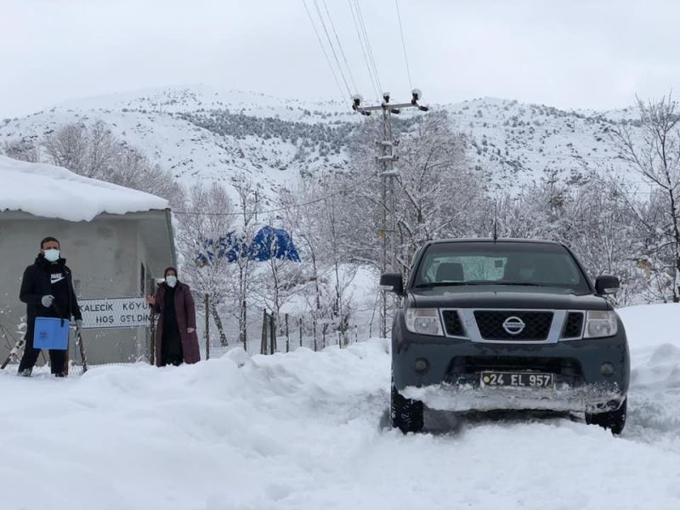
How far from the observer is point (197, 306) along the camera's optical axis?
4191cm

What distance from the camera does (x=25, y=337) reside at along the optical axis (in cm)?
850

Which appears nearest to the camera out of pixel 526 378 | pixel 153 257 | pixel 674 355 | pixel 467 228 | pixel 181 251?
pixel 526 378

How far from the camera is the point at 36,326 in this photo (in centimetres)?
816

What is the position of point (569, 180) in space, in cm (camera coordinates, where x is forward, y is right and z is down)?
(4912, 1578, -511)

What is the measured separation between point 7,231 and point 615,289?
12727mm

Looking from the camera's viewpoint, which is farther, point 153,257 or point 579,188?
point 579,188

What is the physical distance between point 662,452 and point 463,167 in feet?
103

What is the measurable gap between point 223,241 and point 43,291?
3257 cm

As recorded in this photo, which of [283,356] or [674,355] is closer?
[674,355]

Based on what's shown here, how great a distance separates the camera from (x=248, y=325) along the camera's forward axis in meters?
40.8

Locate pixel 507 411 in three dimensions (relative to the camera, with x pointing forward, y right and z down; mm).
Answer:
(6148, 1442, 1347)

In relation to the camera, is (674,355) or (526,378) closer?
(526,378)

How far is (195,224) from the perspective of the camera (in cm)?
4306

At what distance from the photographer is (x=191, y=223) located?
43.4 m

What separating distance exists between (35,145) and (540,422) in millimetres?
52699

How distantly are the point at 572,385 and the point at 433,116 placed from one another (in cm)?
3212

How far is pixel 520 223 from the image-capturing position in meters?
37.5

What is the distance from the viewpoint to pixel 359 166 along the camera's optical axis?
3550cm

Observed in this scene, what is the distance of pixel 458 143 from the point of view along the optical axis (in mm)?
35375

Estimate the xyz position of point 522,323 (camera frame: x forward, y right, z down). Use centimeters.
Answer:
(522, 133, 50)

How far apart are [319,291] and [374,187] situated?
6.80m

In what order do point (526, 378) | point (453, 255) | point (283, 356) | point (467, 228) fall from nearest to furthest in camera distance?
1. point (526, 378)
2. point (453, 255)
3. point (283, 356)
4. point (467, 228)
